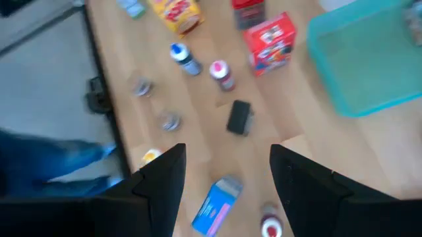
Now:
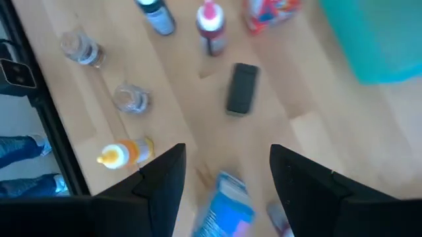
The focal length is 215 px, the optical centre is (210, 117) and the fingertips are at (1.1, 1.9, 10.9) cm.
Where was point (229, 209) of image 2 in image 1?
[219, 195]
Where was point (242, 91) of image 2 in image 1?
[238, 119]
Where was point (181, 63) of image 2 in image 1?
[204, 96]
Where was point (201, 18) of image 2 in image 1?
[212, 71]
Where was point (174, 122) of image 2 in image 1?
[196, 138]
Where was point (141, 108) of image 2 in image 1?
[174, 127]
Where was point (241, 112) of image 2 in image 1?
[240, 133]
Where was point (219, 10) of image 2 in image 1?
[224, 65]
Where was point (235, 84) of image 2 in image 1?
[234, 114]
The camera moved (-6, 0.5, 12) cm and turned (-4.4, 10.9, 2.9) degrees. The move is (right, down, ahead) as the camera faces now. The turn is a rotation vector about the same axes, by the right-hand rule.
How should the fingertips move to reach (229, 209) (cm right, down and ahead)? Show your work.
Match in image 1: (219, 195)
Lens distortion: small
With the camera's turn undone = (219, 195) rotated by (4.4, -10.9, -2.9) degrees = (182, 178)
Parallax in x = 182 - 229 = -47 px
Pixels from centre = 182 - 210 = -28 px
Depth = (focal length * move right - pixels from centre * move ahead) / parallax = (215 * (-6) - (-28) * 12) / (-47) = (-1290 - (-336)) / (-47) = -954 / (-47) = 20.3 cm
Right of the camera ~ 1.9 cm
Down from the camera ~ 8.8 cm
Offset = (right, down, depth) - fingertips = (1.9, 8.8, 20.3) - (1.1, 1.9, 10.9) = (0.8, 6.9, 9.4) cm
Between the fingers? no
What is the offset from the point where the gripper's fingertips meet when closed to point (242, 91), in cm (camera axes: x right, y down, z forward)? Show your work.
Match in image 1: (238, 119)
Lens distortion: small
With the camera's turn undone = (238, 119) rotated by (4.4, -10.9, -2.9) degrees = (197, 102)
Parallax in x = 197 - 242 = -45 px
Pixels from centre = 197 - 210 = -13 px
Depth = (focal length * move right - pixels from centre * move ahead) / parallax = (215 * (-6) - (-13) * 12) / (-45) = (-1290 - (-156)) / (-45) = -1134 / (-45) = 25.2 cm
Right of the camera = (x - centre x) * depth / focal length = (242 - 210) * 25.2 / 215 = 3.8 cm
Down from the camera = (y - centre y) * depth / focal length = (91 - 117) * 25.2 / 215 = -3.0 cm
Offset = (right, down, depth) - fingertips = (3.8, -3.0, 25.2) - (1.1, 1.9, 10.9) = (2.7, -4.9, 14.3) cm
Between the fingers? no
